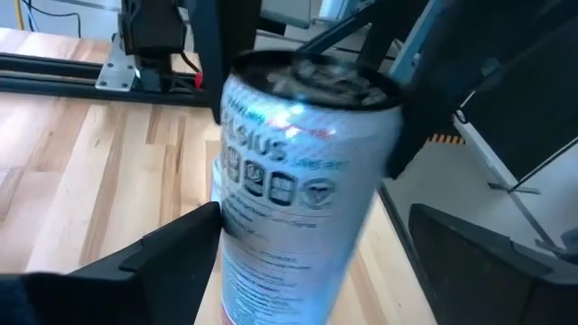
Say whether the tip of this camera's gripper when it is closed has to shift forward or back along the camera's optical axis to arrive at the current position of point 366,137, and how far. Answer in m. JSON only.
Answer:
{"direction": "back", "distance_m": 0.032}

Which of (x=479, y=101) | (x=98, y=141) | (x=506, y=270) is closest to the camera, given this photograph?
(x=506, y=270)

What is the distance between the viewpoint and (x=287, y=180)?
0.08 m

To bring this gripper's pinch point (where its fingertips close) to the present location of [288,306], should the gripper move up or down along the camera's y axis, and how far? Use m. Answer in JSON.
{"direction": "down", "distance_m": 0.034}

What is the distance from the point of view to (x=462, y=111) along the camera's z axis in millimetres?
2530

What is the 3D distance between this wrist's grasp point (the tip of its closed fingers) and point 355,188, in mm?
27

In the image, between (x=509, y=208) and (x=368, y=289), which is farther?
(x=509, y=208)

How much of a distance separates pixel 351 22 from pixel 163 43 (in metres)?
0.28

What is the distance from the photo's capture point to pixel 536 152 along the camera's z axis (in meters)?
1.95

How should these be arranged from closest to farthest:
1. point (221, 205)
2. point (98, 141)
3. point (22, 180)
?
point (221, 205)
point (22, 180)
point (98, 141)

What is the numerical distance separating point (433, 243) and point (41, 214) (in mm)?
408

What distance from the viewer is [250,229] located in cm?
9.6

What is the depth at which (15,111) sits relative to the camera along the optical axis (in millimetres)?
413

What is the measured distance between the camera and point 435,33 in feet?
0.24

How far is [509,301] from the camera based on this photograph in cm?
6.4

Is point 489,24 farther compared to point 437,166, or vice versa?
point 437,166

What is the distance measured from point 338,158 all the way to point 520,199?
2537 mm

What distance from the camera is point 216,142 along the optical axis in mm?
474

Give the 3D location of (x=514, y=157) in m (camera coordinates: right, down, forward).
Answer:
(1.600, -0.057, 2.081)

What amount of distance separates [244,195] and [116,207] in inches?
13.27

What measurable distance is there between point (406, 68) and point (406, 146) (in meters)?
2.67

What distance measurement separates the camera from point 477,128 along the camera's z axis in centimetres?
238.0

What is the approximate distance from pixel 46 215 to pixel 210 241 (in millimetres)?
348

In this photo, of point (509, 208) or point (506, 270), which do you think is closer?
point (506, 270)

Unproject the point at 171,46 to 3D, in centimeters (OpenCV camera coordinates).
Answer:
(-17.7, -17.5, 42.7)

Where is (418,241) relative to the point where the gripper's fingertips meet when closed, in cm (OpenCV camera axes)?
(3.3, 0.7, -1.0)

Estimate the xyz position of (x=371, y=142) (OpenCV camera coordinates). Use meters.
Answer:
(0.022, -0.006, 0.080)
